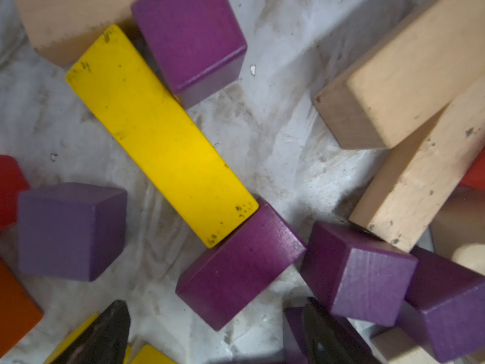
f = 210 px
**Question:** Seen from in front of a backlit sign showing this photo, does the yellow bar near (111, 77) appear to the right or left of the purple bar near (237, 268)?
Options: right | left
**Answer:** left

**Question:** Turning the camera which way, right or left, would fail to move the yellow bar near (111, 77) toward the centre of the frame?
Options: right | left
**Answer:** right

**Question:** If the picture were flipped upside down, would the yellow bar near (111, 77) be above the purple bar near (237, 268)?
Options: yes | no
**Answer:** no

